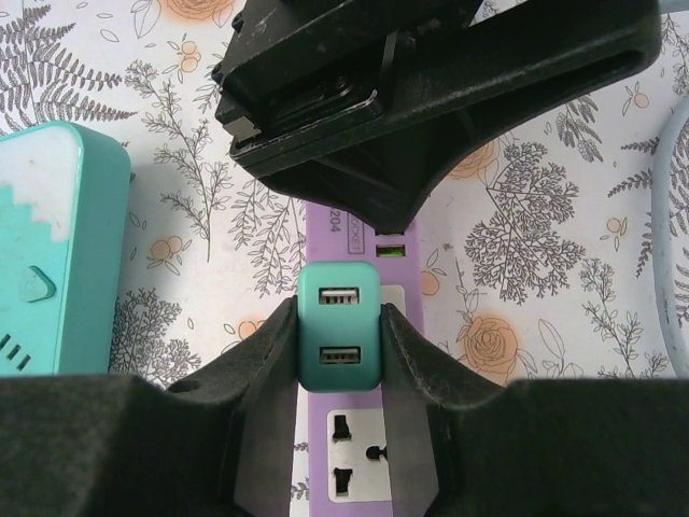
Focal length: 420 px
Say how far the purple socket strip @ (357, 452) is from the teal block @ (54, 248). I need it in cm.
~14.9 centimetres.

So how far away from us is the teal block @ (54, 248) in this picture (cm)?
~17.3 centimetres.

If I'm looking through this camera, how far away is the purple socket strip @ (357, 452) (cm)?
~16.8 centimetres.

Which object lies further away from the lens, the spot at pixel (174, 15) or the spot at pixel (588, 24)?
The spot at pixel (174, 15).

What's the z-distance of the spot at pixel (434, 121) from the camera (cm)?
~11.5 centimetres.

How far into the scene is the spot at pixel (483, 292), counting from the camera (cm)?
~21.2 centimetres.

how far is the spot at pixel (171, 40) from the spot at pixel (665, 209) in real life
I need it in cm.
~28.4 centimetres.

